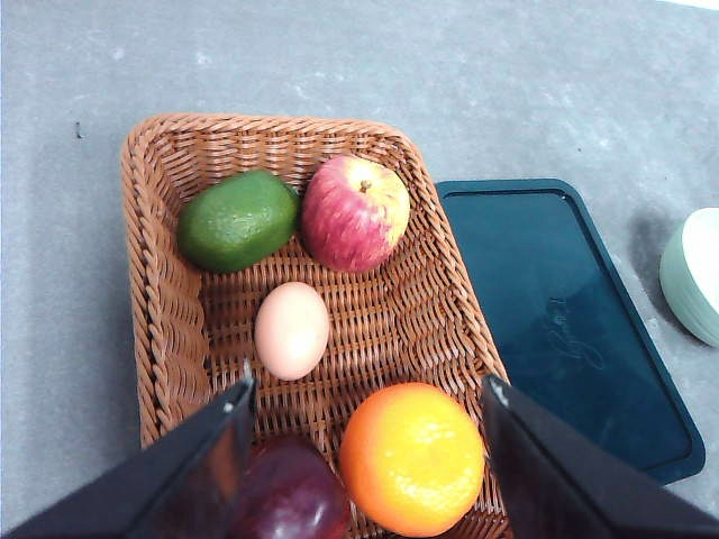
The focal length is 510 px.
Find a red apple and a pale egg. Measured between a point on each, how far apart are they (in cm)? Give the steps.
Red apple: pixel (354, 213), depth: about 31.2 cm
Pale egg: pixel (292, 330), depth: about 29.4 cm
Offset across the image: about 7.8 cm
Depth offset = 31.2 - 29.4 = 1.8 cm
Straight-line distance = sqrt(offset across the image^2 + depth offset^2) = sqrt(7.8^2 + 1.8^2) = 8.0 cm
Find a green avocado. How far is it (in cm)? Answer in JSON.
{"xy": [237, 220], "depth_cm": 30.2}
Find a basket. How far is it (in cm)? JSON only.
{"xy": [158, 292], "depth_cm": 26.8}
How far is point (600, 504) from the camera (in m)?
0.07
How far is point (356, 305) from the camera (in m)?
0.36
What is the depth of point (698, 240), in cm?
49.4
